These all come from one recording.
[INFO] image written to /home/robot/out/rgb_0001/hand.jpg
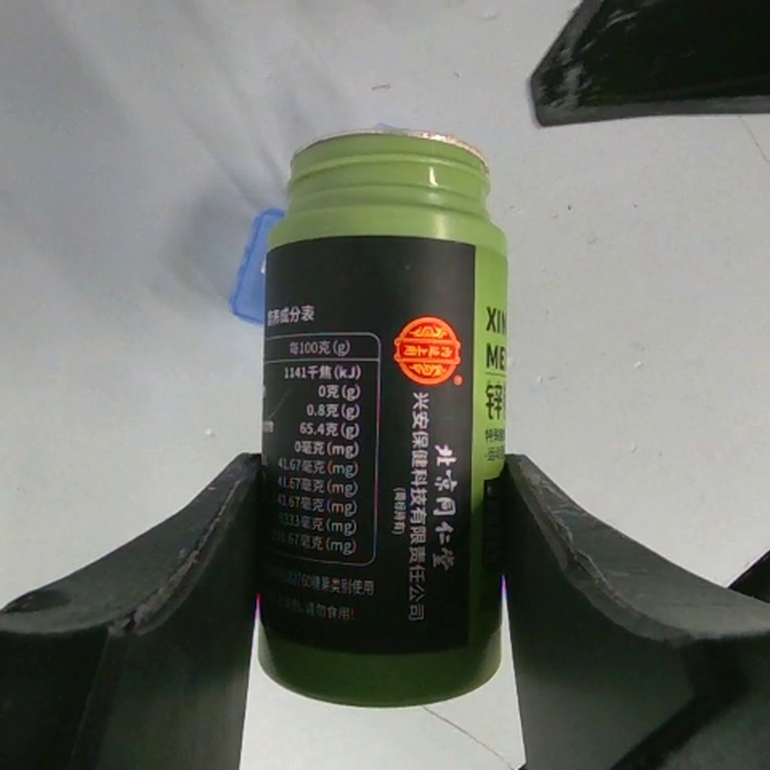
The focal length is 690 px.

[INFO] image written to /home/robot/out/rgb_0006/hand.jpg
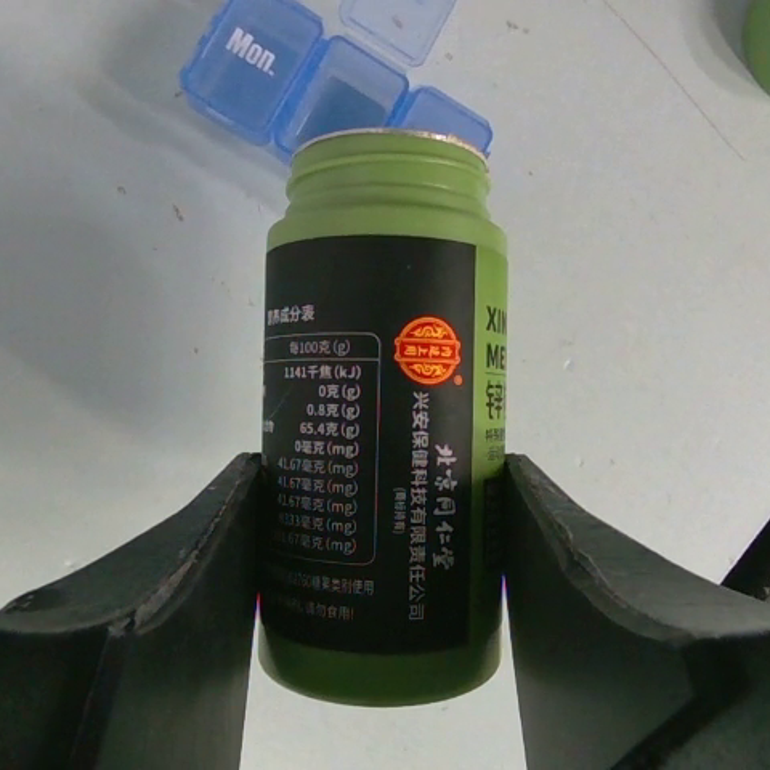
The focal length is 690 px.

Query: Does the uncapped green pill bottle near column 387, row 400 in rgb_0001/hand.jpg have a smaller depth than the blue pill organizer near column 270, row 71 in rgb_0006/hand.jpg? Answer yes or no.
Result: Yes
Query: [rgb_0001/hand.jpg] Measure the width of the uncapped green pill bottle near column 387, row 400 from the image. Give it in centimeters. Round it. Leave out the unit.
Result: 5
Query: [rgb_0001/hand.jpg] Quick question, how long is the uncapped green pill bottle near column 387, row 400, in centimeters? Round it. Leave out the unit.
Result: 10
